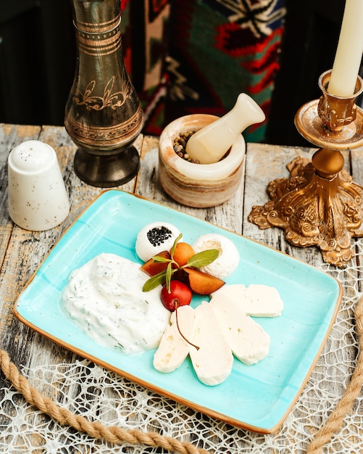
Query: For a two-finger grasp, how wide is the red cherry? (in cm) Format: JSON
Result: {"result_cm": 2.6}
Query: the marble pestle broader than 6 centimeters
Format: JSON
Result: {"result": false}
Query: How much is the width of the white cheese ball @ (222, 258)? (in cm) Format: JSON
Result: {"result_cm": 4.2}
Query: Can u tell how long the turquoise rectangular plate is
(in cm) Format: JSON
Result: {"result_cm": 24.7}
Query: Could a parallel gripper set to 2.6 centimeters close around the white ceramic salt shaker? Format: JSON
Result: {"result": false}
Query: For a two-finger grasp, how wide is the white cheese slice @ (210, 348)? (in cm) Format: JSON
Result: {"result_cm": 3.2}
